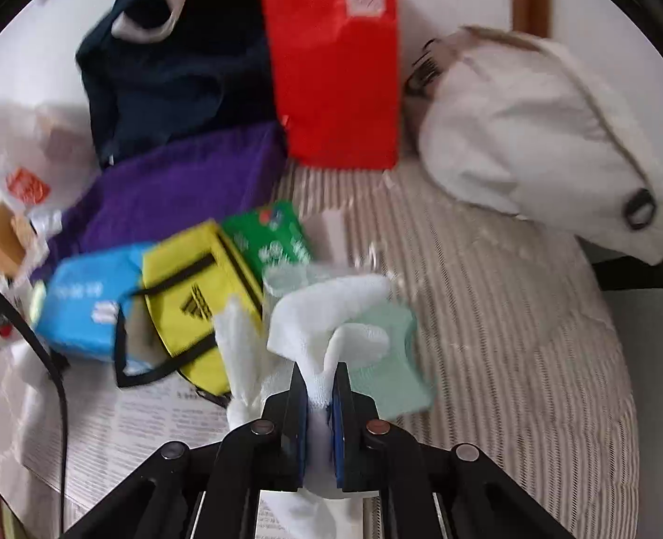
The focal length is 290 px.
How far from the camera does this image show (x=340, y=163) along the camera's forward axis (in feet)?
0.949

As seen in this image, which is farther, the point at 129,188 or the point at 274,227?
the point at 129,188

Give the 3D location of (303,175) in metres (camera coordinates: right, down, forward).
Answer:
(-0.030, -0.104, 0.306)

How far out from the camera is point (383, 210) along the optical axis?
25.9 centimetres

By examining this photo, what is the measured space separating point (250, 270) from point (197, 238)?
0.140 ft

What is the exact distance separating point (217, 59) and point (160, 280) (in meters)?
0.310

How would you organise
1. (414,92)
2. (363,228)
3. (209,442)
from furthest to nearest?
(414,92) → (363,228) → (209,442)

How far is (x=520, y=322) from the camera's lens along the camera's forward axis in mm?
179

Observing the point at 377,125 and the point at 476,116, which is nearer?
the point at 476,116

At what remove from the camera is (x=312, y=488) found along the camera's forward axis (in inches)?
3.05

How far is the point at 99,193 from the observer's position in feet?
1.139

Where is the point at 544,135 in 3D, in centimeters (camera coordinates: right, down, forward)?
(15.4, -10.1, 15.1)

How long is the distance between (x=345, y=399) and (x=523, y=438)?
142 mm

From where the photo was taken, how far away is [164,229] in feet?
0.904

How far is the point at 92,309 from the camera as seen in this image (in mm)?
154

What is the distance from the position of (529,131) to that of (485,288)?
128mm

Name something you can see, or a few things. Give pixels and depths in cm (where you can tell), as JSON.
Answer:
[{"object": "green packet", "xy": [276, 245], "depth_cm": 20.2}, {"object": "white glove", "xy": [332, 316], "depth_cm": 11.7}, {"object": "mint green cloth", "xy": [393, 356]}, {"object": "beige bag", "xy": [538, 133], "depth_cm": 15.3}]

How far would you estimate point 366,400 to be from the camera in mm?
90
